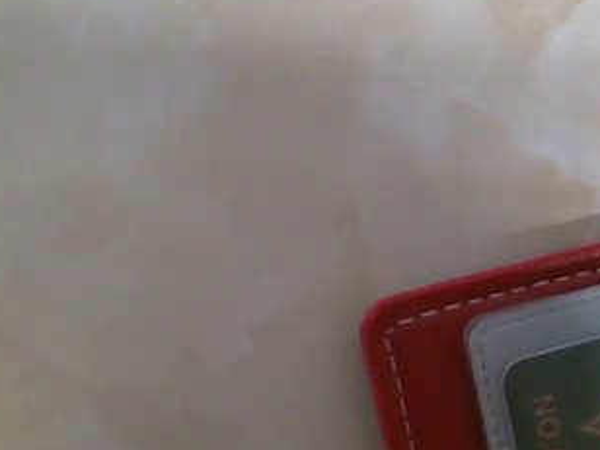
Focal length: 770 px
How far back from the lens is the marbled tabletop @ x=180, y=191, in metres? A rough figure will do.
0.10
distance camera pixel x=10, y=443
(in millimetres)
100
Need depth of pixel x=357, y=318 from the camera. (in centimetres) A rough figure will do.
10
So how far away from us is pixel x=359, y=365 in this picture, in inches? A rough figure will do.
4
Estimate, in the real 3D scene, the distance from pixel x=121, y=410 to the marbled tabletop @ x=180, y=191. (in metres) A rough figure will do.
0.03
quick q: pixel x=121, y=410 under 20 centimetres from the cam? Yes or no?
yes
